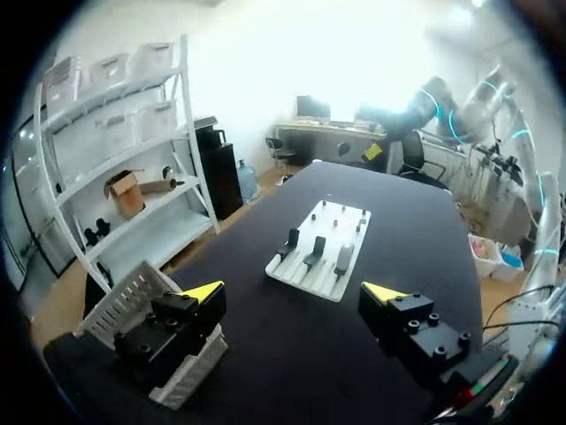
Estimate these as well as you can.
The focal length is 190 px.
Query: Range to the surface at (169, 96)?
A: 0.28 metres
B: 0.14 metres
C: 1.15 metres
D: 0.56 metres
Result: C
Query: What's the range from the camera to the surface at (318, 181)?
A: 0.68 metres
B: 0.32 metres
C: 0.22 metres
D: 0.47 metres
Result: A
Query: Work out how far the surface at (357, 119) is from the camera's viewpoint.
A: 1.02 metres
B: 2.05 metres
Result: B
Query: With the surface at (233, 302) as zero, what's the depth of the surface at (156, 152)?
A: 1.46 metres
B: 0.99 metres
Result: B
